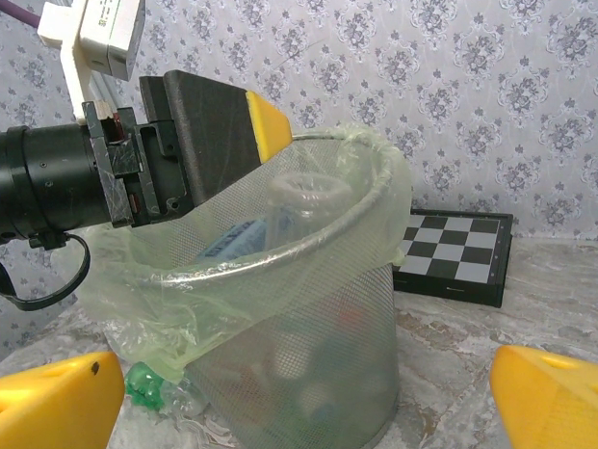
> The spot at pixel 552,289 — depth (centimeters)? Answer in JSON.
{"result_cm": 51.0}
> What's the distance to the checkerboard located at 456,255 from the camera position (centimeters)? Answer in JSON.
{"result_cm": 55.8}
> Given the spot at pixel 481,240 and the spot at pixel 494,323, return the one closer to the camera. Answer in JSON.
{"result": "spot at pixel 494,323"}
